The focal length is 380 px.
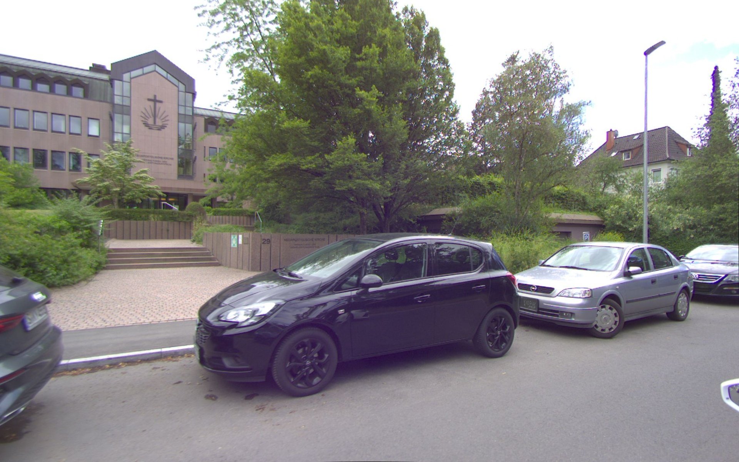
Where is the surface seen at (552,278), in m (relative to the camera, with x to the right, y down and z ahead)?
(2.87, 0.68, 6.03)

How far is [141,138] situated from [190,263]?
109 feet

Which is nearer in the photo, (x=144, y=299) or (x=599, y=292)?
(x=599, y=292)

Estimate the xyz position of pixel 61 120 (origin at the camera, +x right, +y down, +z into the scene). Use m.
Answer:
(-32.31, -11.31, 39.32)

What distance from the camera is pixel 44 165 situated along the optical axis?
37.8 meters

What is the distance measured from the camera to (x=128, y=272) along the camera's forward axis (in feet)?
34.7

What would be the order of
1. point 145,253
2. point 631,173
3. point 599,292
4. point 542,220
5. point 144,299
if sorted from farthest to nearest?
point 631,173 > point 542,220 > point 145,253 > point 144,299 > point 599,292

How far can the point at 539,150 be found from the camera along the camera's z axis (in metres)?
16.7

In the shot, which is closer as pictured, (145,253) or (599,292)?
(599,292)

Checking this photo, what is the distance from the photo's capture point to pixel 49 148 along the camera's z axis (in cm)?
3787

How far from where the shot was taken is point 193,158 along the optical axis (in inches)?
1750

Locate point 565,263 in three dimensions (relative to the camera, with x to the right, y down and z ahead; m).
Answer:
(3.37, 0.50, 6.61)

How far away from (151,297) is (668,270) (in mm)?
9576

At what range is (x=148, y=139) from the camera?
39.6 meters

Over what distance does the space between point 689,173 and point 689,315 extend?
26151mm

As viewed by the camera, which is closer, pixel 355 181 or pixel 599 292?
pixel 599 292

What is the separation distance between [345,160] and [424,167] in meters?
7.04

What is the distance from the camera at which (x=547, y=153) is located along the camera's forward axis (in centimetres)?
1873

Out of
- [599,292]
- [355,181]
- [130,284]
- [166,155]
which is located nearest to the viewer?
[599,292]

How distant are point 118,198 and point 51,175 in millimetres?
27276

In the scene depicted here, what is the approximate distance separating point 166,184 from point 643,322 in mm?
41844

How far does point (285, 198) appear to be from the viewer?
15.5m

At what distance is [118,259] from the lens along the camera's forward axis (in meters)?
12.5
